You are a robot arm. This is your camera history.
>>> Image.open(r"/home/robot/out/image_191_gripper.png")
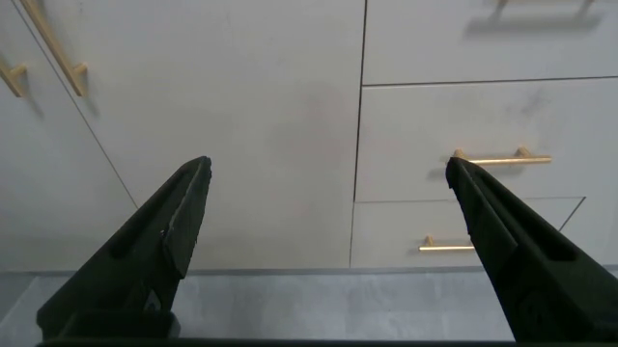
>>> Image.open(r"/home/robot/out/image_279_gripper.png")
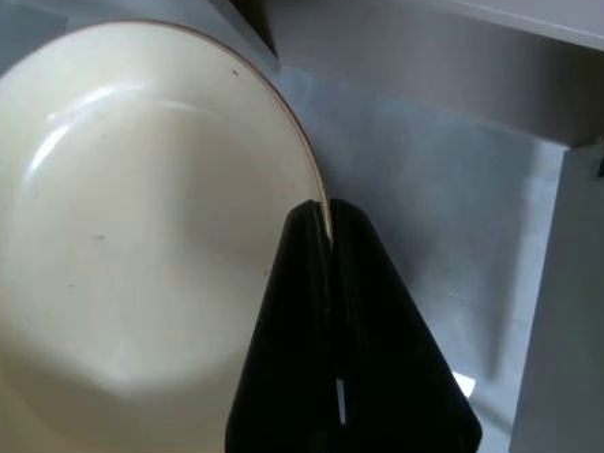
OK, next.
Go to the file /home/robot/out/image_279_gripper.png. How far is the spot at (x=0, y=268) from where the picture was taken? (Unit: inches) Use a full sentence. Relative to the camera, the spot at (x=0, y=268) sits at a depth of 6.7 in.
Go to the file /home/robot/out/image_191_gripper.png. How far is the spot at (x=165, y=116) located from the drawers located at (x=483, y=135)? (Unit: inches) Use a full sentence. The drawers located at (x=483, y=135) lie at a distance from the spot at (x=165, y=116) of about 16.9 in.
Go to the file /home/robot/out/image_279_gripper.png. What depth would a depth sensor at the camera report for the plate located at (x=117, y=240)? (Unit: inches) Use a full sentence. Along the camera's viewing axis, the plate located at (x=117, y=240) is 6.6 in out.
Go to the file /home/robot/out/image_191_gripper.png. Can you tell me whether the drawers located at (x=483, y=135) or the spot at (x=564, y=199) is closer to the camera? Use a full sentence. Out of the drawers located at (x=483, y=135) and the spot at (x=564, y=199), closest to the camera is the drawers located at (x=483, y=135).
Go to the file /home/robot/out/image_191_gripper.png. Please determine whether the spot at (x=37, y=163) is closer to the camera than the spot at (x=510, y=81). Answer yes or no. No
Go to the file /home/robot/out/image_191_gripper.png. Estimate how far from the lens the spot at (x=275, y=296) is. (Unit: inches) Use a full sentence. The camera sees the spot at (x=275, y=296) at a depth of 27.3 in.
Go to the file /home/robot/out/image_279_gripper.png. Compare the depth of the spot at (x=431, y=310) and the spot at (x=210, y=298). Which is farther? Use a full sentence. Measured from the camera, the farther of the spot at (x=431, y=310) and the spot at (x=210, y=298) is the spot at (x=431, y=310).
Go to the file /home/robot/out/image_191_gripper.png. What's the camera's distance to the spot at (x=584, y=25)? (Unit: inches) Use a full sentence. The estimated depth of the spot at (x=584, y=25) from the camera is 13.1 in.
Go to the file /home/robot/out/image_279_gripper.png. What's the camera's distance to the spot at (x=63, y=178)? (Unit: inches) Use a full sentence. The range from the camera to the spot at (x=63, y=178) is 6.7 in.
